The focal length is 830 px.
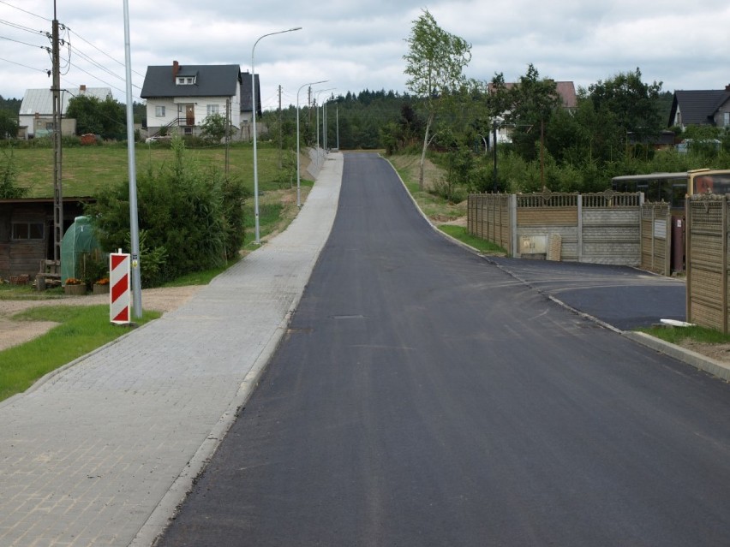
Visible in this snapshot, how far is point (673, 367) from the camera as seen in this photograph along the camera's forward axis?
37.5ft

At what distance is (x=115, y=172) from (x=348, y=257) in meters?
42.5

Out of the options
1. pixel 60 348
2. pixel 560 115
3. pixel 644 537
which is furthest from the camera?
pixel 560 115

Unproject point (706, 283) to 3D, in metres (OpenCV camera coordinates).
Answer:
(5.77, 0.17, 13.96)

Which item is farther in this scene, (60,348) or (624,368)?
(60,348)

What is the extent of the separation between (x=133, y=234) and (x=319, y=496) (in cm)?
1248

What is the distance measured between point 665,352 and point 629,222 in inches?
743

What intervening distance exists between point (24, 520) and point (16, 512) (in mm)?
209

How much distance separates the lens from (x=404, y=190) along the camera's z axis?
6738cm

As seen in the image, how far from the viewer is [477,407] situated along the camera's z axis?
906cm

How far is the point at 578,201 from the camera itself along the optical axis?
31.0 m

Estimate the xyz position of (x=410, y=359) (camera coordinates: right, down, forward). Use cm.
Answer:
(69, 129, 1240)

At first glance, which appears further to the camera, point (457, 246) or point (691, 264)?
point (457, 246)

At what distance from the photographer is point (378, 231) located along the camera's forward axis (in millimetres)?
43781

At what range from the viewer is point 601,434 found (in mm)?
7863

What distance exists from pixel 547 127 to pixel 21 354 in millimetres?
60785

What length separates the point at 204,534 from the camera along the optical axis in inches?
220

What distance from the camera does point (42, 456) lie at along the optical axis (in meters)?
7.26

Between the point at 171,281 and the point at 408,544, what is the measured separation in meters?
21.8

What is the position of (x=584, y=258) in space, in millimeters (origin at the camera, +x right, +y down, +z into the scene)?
(8308, -583, 31203)

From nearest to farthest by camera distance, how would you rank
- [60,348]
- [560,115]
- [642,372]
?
[642,372] < [60,348] < [560,115]

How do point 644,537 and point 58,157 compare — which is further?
point 58,157

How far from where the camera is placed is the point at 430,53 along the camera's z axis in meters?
70.9
